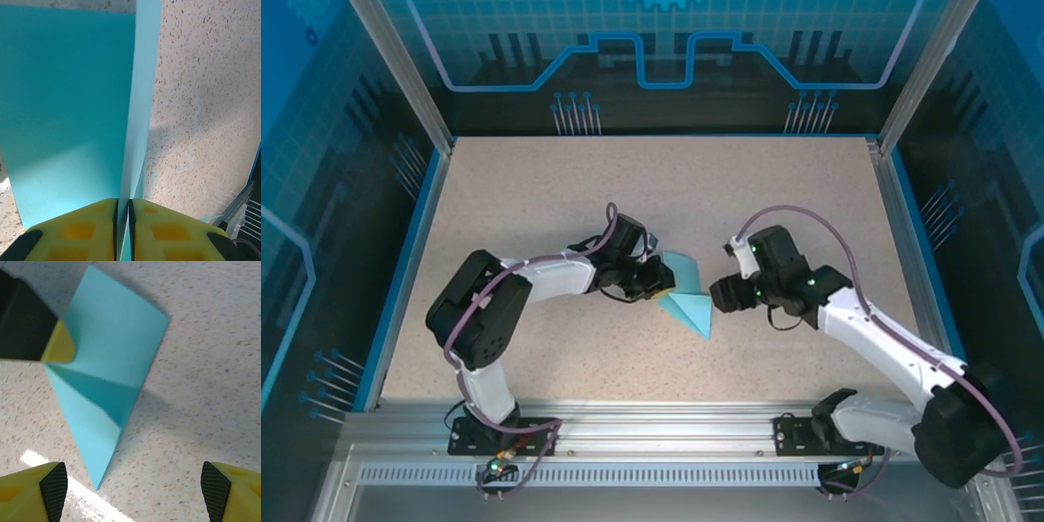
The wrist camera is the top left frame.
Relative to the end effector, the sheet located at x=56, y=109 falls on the left.
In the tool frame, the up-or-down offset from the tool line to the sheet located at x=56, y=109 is 0.036 m up.
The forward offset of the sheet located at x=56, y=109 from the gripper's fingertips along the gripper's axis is 0.027 m.
